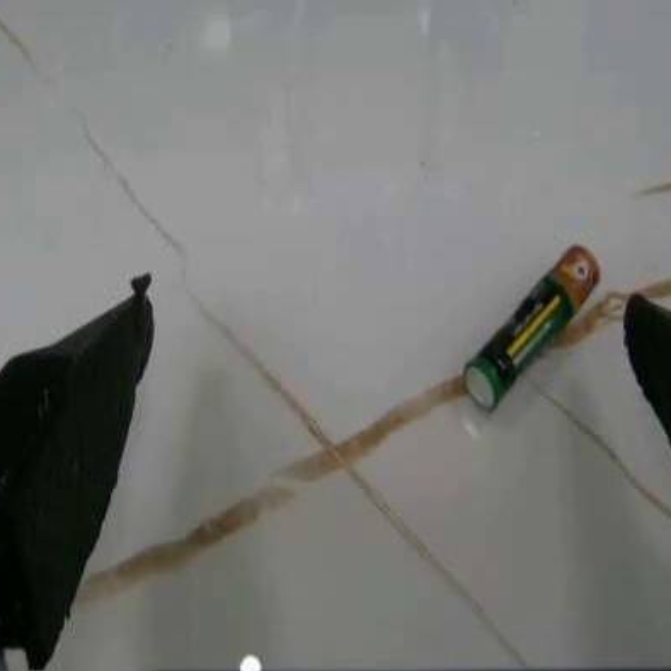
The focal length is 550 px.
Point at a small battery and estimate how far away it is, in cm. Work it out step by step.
Location: (561, 293)
Opposite edges: (471, 397), (592, 256)
Size in the image = sqrt((592 - 471)**2 + (397 - 256)**2) = 186 px
Physical size ~ 4.2 cm
Depth = focal length * physical size / size in the image = 550 * 4.2 / 186 = 12.4 cm
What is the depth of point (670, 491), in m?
0.11
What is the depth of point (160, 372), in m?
0.13
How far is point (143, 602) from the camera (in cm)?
10.4
